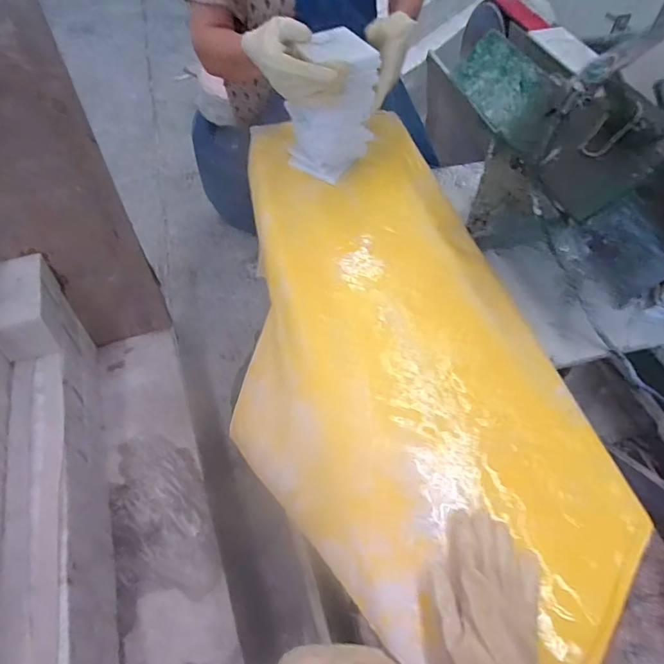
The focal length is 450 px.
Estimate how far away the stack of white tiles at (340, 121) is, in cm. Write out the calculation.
Endpoints: (339, 27), (325, 182)
Real size ≈ 25.9 cm
Apparent size = √((339 − 325)² + (182 − 27)²) = 156 px
Depth = focal length × real size / apparent size = 450 × 25.9 / 156 = 74.7 cm
